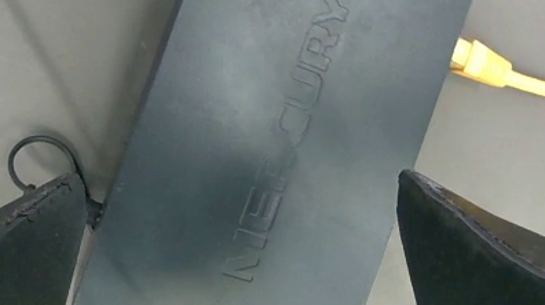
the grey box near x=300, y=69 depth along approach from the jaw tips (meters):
0.048
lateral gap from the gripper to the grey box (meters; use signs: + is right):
0.021
